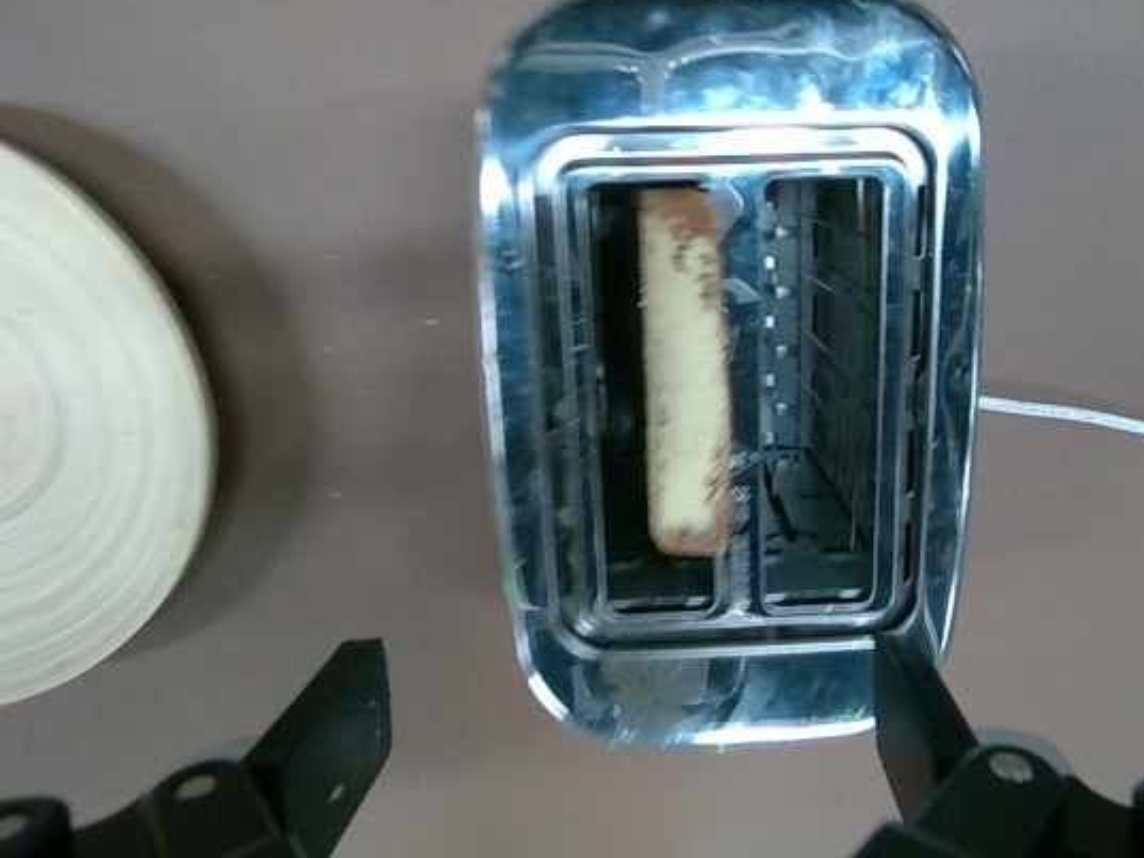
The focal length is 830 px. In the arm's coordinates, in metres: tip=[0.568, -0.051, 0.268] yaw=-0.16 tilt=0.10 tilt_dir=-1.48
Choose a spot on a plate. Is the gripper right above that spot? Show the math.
Plate: pixel (107, 416)
Going straight down, the gripper lands at: (642, 463)
Offset right in the image ≈ -0.268 m
Offset up in the image ≈ -0.019 m (measured parallel to the ground, though from here the point appears above the landing spot)
Image right, in the arm's axes = (cos(yaw), sin(yaw)) = (cos(-0.16), sin(-0.16)) = (0.987, -0.159)
Image up, in the arm's axes = (-sin(yaw), cos(yaw)) = (0.159, 0.987)
Move = offset right * image right + offset up * image up = -0.268 * (0.987, -0.159) + (-0.019) * (0.159, 0.987) = (-0.268, 0.024) m
Goal = tip + move = (0.568, -0.051) + (-0.268, 0.024) = (0.300, -0.027) m
Distance to move = sqrt((-0.268)^2 + 0.024^2) = 0.269 m
Lined up (within 0.02 m)? 0.269 >= 0.02, so no
